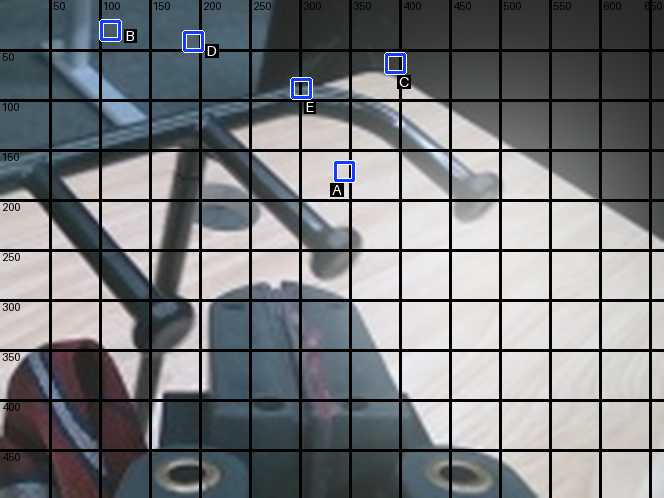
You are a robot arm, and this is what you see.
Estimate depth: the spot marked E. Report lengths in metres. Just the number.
0.20
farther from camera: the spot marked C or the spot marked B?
spot marked B
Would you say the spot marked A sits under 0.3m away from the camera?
Nope.
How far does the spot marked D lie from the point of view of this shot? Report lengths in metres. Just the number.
2.08
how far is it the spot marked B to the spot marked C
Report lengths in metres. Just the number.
0.98
